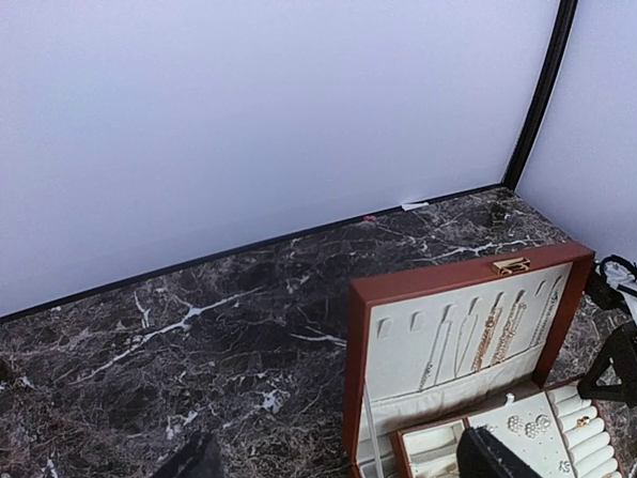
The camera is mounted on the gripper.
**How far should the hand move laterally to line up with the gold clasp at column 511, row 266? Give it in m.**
right: 0.128 metres

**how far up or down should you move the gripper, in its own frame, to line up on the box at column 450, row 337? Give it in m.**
down: 0.083 metres

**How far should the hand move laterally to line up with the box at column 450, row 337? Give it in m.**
right: 0.090 metres

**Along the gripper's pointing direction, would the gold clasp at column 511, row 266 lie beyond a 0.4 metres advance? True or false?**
false

